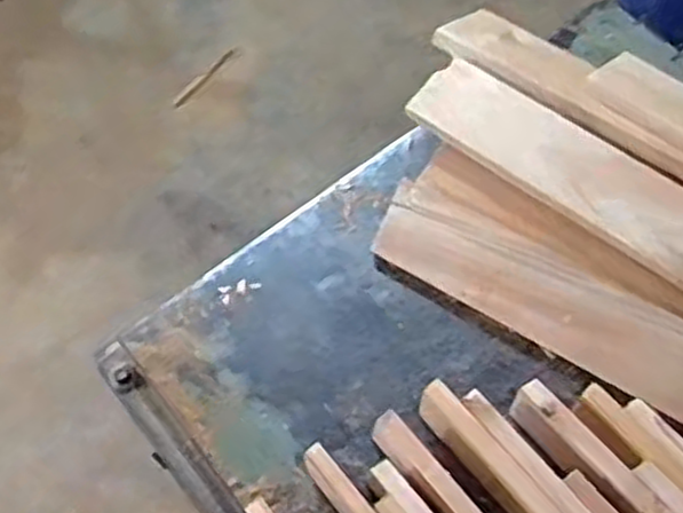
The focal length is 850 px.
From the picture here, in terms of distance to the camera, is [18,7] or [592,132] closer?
[592,132]

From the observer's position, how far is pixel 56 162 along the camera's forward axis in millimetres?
1819

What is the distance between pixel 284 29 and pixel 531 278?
129.7cm

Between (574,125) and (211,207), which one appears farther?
(211,207)

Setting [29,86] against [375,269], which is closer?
[375,269]

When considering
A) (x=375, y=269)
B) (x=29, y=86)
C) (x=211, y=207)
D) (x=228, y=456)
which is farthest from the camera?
(x=29, y=86)

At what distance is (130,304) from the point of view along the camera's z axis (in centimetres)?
164.0

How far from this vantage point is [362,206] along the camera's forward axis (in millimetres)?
757

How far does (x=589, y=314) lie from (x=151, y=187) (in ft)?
4.03

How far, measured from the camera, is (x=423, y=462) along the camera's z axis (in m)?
0.58

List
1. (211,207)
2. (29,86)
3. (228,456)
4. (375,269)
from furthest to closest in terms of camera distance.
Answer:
(29,86) → (211,207) → (375,269) → (228,456)

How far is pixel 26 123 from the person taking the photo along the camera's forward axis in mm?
1837

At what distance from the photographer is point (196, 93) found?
5.915ft

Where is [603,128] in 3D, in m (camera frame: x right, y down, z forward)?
(0.209, -0.101, 0.704)

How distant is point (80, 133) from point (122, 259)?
35.9cm

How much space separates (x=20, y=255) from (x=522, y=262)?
1.25 m

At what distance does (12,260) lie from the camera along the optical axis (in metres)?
1.65

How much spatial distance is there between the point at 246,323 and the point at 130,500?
2.609ft

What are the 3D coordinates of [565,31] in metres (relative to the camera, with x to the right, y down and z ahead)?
(0.207, -0.207, 0.820)

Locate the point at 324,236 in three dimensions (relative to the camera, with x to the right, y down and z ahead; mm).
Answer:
(-16, -17, 748)

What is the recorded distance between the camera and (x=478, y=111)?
721mm

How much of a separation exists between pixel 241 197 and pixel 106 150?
403mm

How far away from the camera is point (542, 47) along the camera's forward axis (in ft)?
2.49
